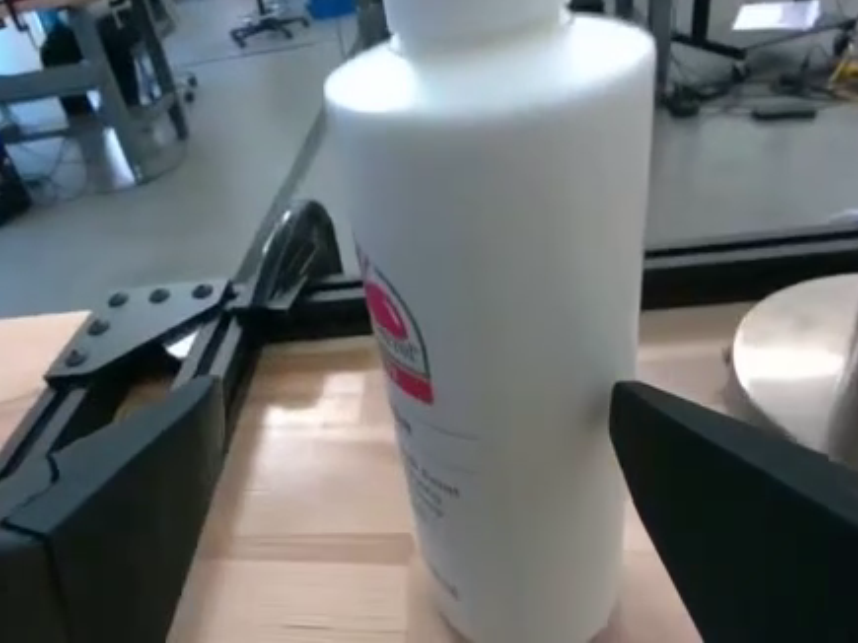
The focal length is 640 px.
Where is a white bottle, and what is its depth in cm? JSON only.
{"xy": [503, 269], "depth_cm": 8.9}
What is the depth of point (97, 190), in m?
2.91
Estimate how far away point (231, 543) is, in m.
0.19
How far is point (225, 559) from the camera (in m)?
0.19
